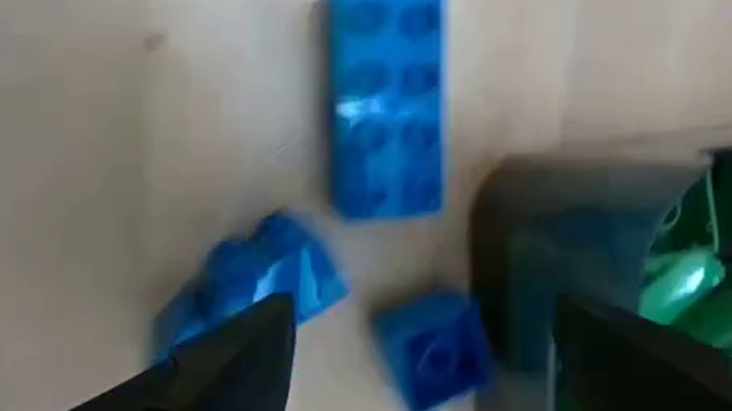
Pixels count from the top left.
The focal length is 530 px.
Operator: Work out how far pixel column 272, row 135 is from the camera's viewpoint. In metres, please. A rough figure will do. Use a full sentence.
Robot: From the lens, pixel column 272, row 135 is about 0.16 m away.
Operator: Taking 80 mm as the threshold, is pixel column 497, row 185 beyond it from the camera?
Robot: Yes
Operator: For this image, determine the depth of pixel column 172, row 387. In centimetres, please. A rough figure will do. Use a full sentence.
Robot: In this image, the depth of pixel column 172, row 387 is roughly 6 cm.
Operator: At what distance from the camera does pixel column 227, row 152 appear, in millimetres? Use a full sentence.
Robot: Pixel column 227, row 152 lies at roughly 159 mm from the camera.
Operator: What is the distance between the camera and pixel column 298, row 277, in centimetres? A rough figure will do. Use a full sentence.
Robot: Along the camera's viewing axis, pixel column 298, row 277 is 14 cm out.
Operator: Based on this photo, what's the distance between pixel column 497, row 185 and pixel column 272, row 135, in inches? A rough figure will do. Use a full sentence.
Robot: The vector from pixel column 497, row 185 to pixel column 272, row 135 has a length of 3 in.
